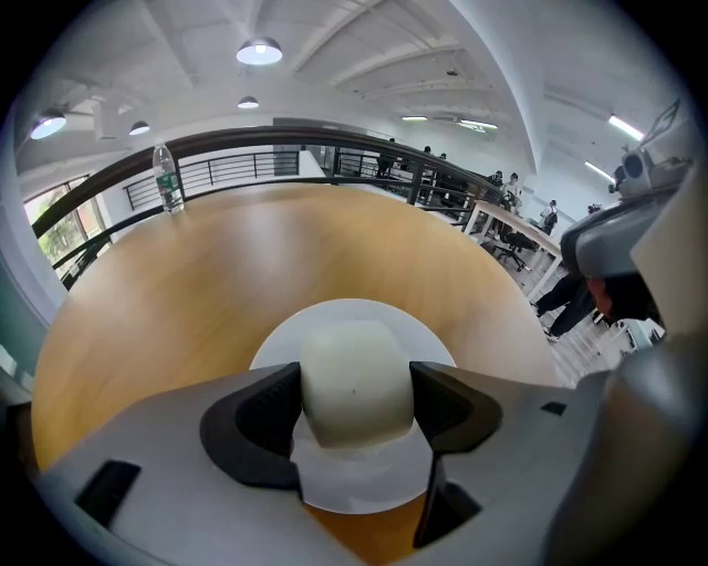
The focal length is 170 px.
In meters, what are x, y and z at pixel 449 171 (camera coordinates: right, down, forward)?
(0.790, -0.892, 1.119)

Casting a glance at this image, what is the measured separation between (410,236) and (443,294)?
0.528 ft

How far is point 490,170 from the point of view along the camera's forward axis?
3.75 m

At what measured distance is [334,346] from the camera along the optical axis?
7.6 centimetres

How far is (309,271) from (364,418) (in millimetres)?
163

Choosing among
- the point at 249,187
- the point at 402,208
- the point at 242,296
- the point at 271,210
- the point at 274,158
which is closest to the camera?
the point at 242,296

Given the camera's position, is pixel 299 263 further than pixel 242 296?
Yes

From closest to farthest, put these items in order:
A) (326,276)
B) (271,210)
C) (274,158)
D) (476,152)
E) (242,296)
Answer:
(242,296) → (326,276) → (271,210) → (476,152) → (274,158)

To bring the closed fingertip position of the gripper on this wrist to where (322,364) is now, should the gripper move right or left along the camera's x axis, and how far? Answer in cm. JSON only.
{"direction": "left", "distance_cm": 2.3}

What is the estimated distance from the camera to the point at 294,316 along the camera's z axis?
141mm

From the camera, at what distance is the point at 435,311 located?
0.557 feet

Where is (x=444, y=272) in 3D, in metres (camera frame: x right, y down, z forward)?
(0.135, -0.011, 0.231)

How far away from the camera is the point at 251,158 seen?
4.21 m

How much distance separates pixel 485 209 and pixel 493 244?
1795 mm

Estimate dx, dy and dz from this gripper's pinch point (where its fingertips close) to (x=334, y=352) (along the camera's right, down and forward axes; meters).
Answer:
(-0.017, -0.019, -0.036)

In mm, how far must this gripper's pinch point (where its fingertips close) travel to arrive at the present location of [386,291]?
90

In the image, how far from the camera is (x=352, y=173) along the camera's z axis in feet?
18.24

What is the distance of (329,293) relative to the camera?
0.566 feet

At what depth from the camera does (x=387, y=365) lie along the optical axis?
7.3cm

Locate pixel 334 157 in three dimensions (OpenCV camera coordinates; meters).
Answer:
(-0.703, -4.446, 5.221)

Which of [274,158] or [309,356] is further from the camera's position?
[274,158]

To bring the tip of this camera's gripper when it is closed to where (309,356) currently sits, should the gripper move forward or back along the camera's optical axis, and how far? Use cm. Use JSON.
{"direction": "back", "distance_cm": 3.4}

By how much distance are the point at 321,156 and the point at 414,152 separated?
5.90 metres

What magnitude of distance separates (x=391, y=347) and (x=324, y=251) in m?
0.18

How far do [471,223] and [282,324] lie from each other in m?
1.93

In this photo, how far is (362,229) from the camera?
30.7 centimetres

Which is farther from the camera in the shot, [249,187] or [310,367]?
[249,187]
